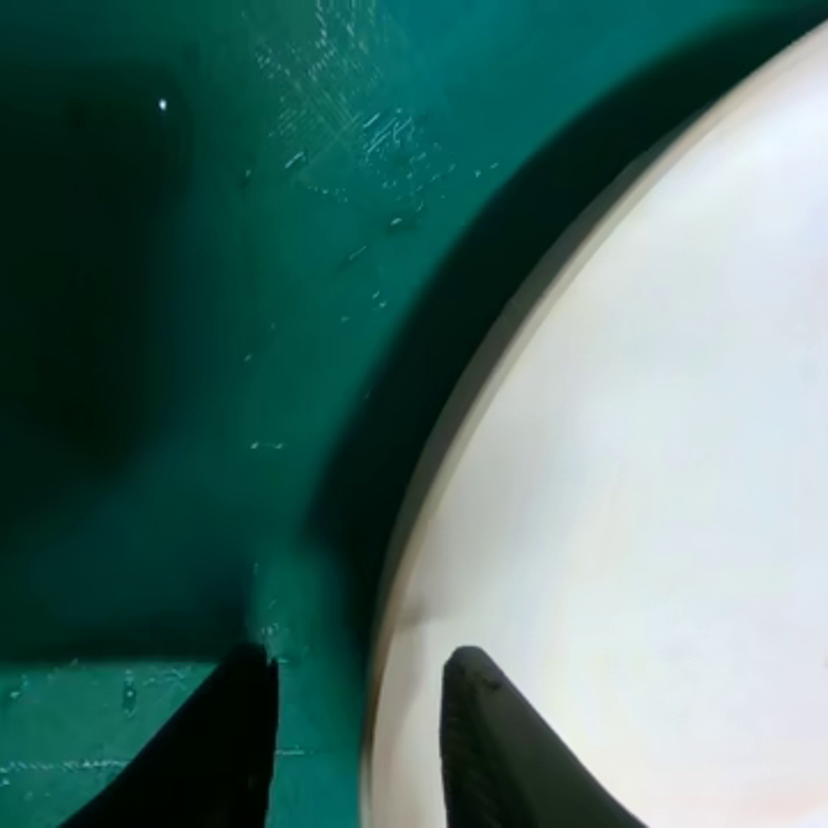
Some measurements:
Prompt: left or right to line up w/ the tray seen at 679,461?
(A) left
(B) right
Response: (B)

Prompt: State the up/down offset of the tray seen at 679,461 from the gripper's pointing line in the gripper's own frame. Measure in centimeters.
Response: 1.9 cm up

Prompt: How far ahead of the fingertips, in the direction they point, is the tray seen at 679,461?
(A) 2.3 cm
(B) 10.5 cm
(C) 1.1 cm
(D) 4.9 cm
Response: (A)

